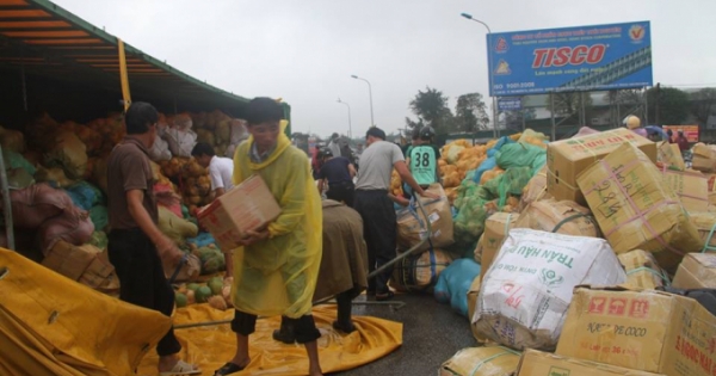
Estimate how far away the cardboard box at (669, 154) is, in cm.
541.8
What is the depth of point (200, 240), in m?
7.133
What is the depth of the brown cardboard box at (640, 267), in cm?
337.9
